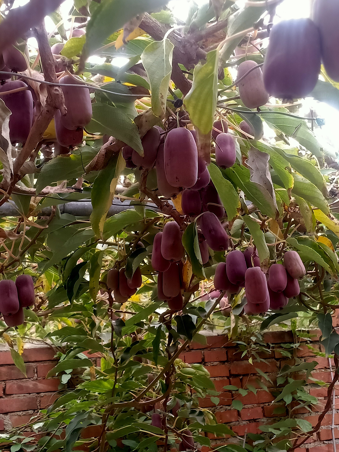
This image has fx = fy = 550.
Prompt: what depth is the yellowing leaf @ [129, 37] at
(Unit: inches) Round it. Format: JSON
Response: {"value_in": 27}

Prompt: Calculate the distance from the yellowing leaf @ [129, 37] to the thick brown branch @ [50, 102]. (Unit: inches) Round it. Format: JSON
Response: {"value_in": 5}

